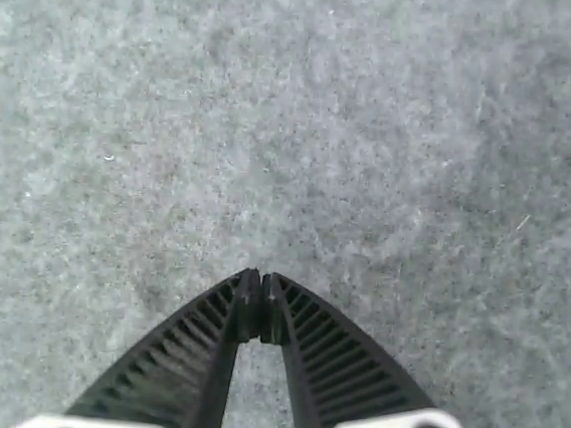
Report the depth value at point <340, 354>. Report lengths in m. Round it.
0.10 m
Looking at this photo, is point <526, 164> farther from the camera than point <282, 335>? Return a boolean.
True
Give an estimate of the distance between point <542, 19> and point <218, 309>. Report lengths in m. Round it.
0.15 m
